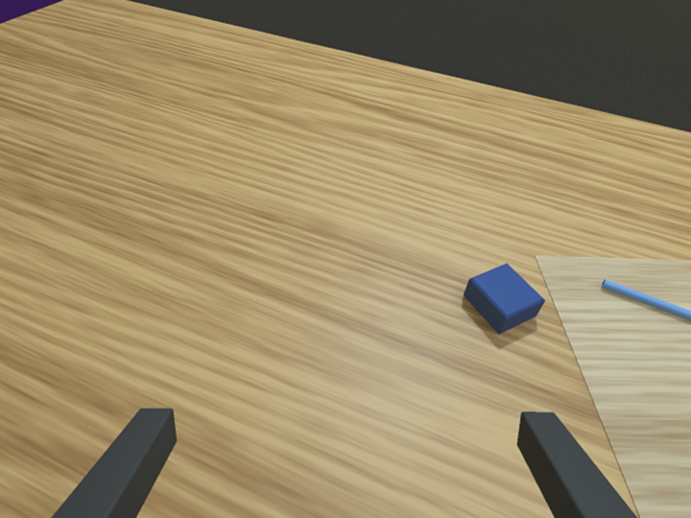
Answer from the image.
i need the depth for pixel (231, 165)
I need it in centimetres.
42 centimetres.
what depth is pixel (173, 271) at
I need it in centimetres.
33 centimetres.
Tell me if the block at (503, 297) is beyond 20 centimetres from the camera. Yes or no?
Yes.
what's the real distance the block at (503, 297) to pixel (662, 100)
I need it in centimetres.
233 centimetres.
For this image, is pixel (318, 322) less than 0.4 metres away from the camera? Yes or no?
Yes.
